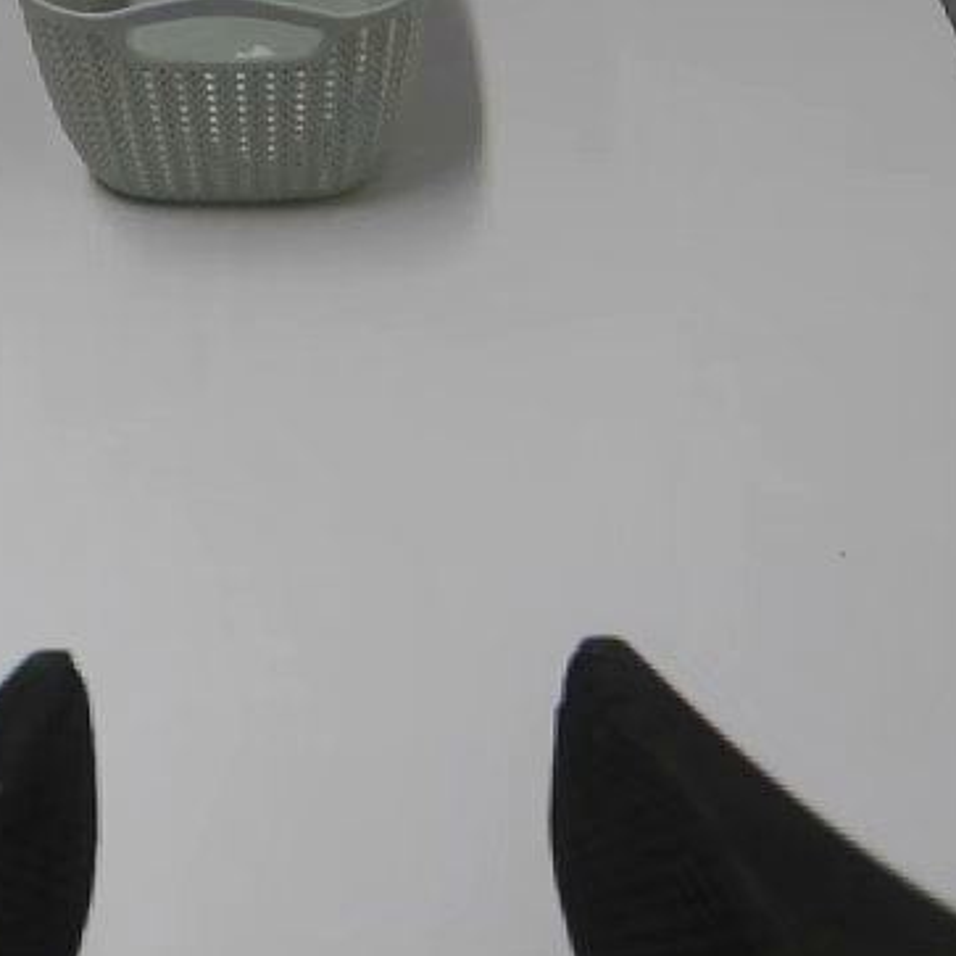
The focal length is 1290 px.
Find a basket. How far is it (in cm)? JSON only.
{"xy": [219, 104], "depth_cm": 44.3}
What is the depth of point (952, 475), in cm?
41.3
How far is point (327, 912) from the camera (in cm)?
32.5
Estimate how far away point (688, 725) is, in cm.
10.1
